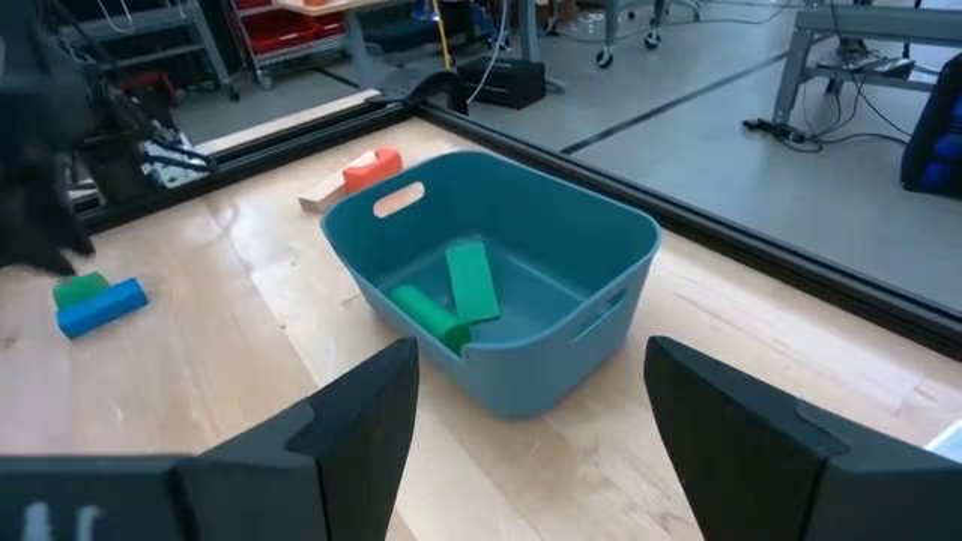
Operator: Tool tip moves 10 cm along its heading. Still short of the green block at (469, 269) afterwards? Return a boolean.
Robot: True
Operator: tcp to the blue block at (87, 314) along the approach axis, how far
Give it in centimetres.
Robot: 24.8 cm
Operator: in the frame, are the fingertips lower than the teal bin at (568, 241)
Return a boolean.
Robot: True
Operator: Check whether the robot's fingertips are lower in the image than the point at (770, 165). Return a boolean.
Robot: True
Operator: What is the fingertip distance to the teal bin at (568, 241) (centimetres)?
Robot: 24.5 cm
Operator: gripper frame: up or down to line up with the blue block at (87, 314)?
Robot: Down
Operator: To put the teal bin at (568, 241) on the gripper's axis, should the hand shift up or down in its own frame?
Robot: Down
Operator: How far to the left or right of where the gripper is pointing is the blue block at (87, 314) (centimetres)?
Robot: Left 32.4 cm
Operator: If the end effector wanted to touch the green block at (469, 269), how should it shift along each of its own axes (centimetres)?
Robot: Left 2.1 cm; down 6.9 cm; forward 24.3 cm
